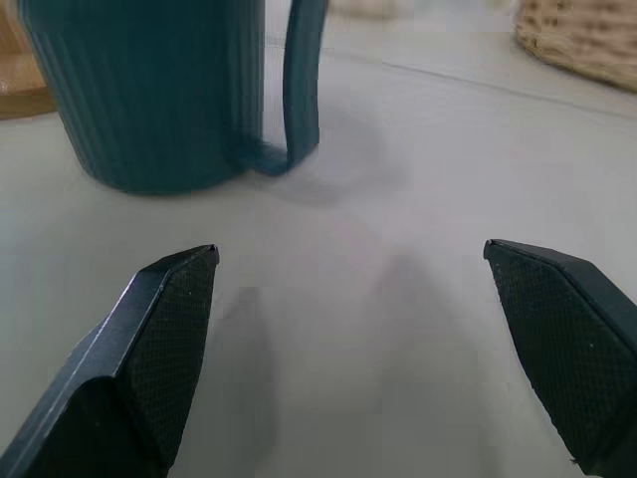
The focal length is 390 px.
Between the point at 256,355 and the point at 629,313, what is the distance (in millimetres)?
81

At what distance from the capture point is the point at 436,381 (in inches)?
4.03

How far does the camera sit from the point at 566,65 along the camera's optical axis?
0.903 feet

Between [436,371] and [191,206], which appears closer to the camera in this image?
[436,371]

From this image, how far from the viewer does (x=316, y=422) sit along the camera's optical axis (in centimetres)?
9.3

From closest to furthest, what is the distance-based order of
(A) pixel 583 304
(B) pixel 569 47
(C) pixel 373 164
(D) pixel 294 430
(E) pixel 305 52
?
(A) pixel 583 304 < (D) pixel 294 430 < (E) pixel 305 52 < (C) pixel 373 164 < (B) pixel 569 47

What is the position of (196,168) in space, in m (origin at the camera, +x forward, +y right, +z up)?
(0.142, -0.042, 0.025)

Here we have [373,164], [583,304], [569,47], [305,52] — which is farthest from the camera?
[569,47]

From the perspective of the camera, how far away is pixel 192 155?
0.138 m

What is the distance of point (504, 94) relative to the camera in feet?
0.858

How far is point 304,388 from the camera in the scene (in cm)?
9.9

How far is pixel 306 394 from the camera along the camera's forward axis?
9.8 cm

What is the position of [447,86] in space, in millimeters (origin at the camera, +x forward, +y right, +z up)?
(261, 90, 102)

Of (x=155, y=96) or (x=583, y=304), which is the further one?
(x=155, y=96)

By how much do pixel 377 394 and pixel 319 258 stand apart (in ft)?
0.163

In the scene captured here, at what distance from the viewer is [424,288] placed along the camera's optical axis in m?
0.127

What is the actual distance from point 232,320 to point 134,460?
0.173 feet

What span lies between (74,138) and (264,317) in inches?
3.80

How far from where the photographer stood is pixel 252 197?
155 mm

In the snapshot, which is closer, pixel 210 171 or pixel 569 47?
pixel 210 171

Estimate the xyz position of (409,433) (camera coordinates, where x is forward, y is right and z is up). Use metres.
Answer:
(0.093, 0.023, -0.046)

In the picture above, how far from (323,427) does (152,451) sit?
0.042 m

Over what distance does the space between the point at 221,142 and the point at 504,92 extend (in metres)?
0.215
